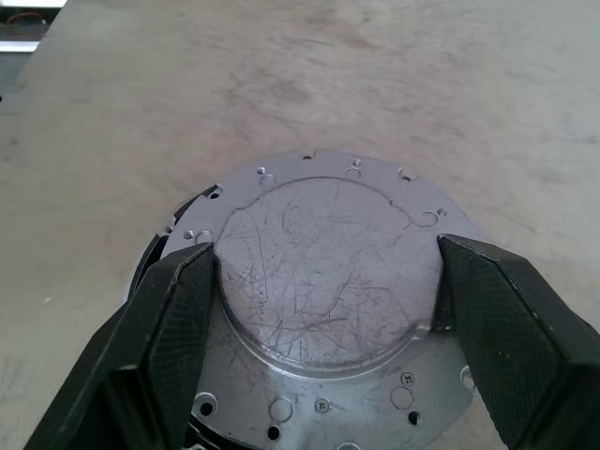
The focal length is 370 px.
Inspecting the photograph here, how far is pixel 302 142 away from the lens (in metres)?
0.17

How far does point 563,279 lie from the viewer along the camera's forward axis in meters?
0.13

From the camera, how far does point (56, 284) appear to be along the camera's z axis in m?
0.13

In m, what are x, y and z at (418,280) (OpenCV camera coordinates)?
(0.032, 0.014, 0.095)

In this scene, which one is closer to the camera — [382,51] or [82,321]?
[82,321]

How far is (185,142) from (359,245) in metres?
0.10

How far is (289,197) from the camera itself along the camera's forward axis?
11.0 cm

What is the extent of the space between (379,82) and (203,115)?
0.09 m

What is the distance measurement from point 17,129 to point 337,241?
165 mm

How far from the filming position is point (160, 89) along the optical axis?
7.44 inches

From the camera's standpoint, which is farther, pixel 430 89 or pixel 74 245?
pixel 430 89

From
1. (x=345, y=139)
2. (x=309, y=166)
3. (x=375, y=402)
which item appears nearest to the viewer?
(x=375, y=402)

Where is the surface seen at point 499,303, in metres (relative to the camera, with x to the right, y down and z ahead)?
(0.040, 0.015, 0.072)

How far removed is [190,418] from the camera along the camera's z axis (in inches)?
3.22

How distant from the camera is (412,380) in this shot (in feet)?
0.28

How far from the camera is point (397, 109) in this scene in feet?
0.58

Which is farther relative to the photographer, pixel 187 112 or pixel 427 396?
pixel 187 112

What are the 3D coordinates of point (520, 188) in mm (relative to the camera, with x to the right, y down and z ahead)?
(92, -15, 149)

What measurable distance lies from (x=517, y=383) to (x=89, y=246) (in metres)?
0.14

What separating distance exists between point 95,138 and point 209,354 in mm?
129

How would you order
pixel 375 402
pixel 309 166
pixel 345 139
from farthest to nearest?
pixel 345 139, pixel 309 166, pixel 375 402

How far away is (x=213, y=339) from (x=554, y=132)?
172 millimetres

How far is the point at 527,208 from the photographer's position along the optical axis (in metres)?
0.14
